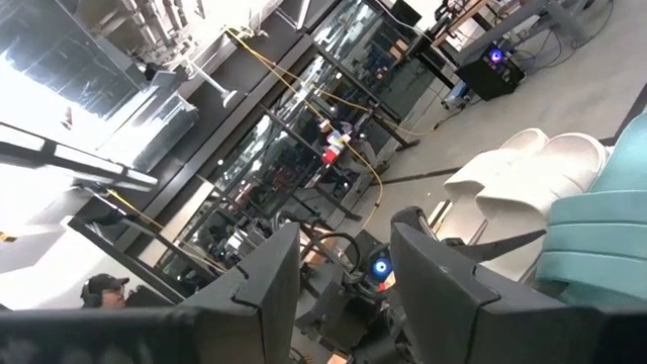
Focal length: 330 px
Align with the white slide at (553, 176): left or right?
Answer:
Right.
Is the teal slide at (593, 252) at a distance of less than 400 mm from the tips of the gripper fingers?
Answer:
Yes.
Moving forward 140 mm along where it's aimed, does the hand stay short of the white slide at (553, 176)?
Answer:
Yes.
